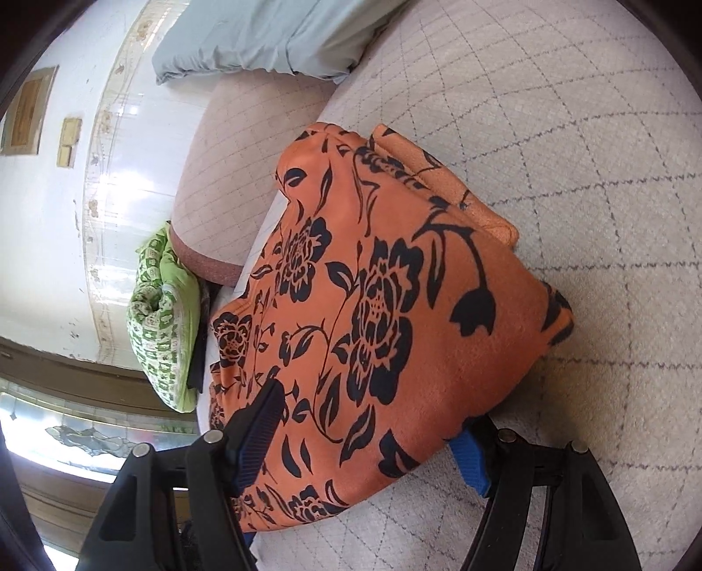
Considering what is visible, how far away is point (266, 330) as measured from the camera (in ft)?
0.778

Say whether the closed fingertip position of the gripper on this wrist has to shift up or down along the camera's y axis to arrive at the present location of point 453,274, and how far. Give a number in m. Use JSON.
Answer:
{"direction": "up", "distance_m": 0.046}

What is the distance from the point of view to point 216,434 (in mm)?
71

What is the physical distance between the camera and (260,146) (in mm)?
421

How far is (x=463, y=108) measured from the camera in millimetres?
113

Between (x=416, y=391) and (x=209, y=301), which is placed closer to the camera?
(x=416, y=391)

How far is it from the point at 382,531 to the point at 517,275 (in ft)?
0.490

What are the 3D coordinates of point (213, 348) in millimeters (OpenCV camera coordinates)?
(-349, 100, 583)

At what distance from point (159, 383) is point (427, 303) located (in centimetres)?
89.8

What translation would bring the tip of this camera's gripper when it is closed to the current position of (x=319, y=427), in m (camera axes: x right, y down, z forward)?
(-0.022, 0.031, 0.010)

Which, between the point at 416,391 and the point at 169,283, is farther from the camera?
the point at 169,283

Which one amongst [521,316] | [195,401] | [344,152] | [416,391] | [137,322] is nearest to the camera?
[521,316]

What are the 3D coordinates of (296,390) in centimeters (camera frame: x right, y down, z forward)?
(-4.1, 5.6, 17.2)

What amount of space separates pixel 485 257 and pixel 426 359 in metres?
0.036

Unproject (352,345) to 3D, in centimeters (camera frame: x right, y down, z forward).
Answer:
(-0.2, 1.8, 12.5)

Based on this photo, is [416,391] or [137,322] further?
[137,322]

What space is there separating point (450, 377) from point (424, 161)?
0.346 ft

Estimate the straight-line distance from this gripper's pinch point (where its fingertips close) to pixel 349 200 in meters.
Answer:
0.100

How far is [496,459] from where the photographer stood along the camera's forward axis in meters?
0.063

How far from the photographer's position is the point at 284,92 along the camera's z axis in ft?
1.154

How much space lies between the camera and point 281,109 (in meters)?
0.376

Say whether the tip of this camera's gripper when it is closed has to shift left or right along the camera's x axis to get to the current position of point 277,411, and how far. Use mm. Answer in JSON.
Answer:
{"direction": "left", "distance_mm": 33}

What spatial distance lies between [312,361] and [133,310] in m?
0.593

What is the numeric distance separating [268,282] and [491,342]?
0.236 m

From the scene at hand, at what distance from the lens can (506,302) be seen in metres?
0.063

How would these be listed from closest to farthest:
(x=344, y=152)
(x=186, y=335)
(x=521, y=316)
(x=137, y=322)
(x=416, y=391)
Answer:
(x=521, y=316), (x=416, y=391), (x=344, y=152), (x=137, y=322), (x=186, y=335)

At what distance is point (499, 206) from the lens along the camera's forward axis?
0.097 meters
